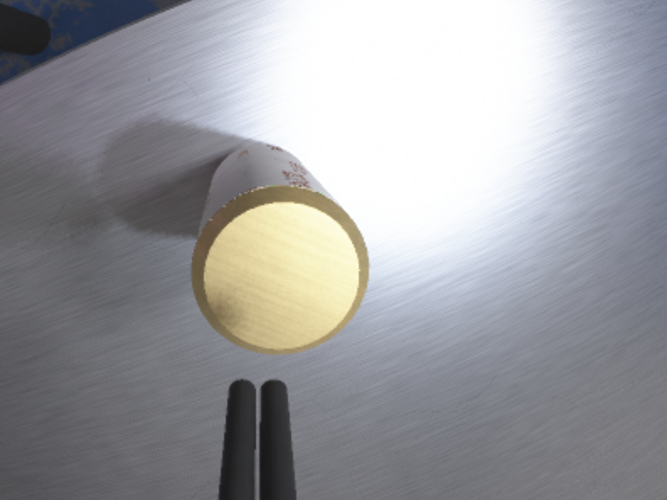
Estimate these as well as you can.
What distance along the pointing axis separates the jaws from the can at (277, 255)? Roughly is fine.
approx. 41 millimetres
if the hand moves 400 millimetres straight ahead, does it still fall short of pixel (406, 457)
no
Determine whether the gripper is lined up with the can at (277, 255) to a tolerance of 10 millimetres.
no
To get my fingers lined up with pixel (406, 457), which way and how far do I move sideways? Roughly is fine.
right by 97 millimetres
find the forward offset of pixel (236, 56) from the fingertips along the gripper's pointing direction
Roughly is fine.
approx. 176 millimetres
Could you tell me the side and height adjustment to line the gripper up with pixel (236, 56)? Roughly is fine.
left by 11 millimetres, up by 87 millimetres
